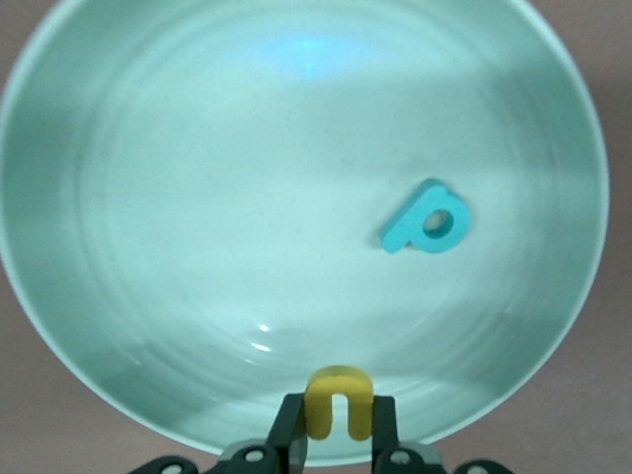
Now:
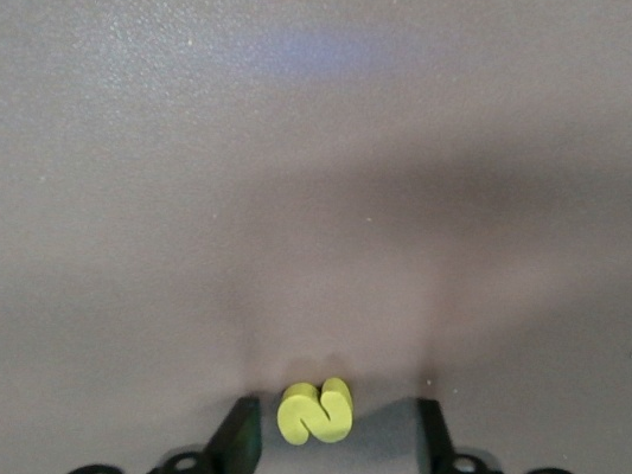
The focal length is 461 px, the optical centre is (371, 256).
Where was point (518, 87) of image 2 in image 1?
out of view
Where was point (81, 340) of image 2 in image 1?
out of view
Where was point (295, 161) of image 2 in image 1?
out of view
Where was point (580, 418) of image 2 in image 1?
out of view
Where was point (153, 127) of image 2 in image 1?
out of view
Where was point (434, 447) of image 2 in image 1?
on the gripper
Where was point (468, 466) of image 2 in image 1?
on the gripper
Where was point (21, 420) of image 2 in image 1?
out of view
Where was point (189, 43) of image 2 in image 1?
out of view
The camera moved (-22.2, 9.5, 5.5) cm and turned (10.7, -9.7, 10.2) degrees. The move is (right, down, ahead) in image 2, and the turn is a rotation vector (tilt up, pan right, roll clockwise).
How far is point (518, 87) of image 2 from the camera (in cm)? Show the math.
In image 1: out of view, so can't triangulate
Depth by eye: about 12.8 cm
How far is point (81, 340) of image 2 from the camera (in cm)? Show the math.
In image 1: out of view, so can't triangulate
Depth by eye: about 15.0 cm
